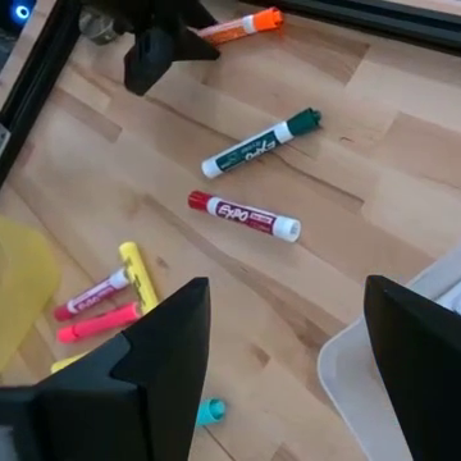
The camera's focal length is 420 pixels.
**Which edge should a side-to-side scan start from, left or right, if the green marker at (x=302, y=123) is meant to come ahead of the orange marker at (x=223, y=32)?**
right

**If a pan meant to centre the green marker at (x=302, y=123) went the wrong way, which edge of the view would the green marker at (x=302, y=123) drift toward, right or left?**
right

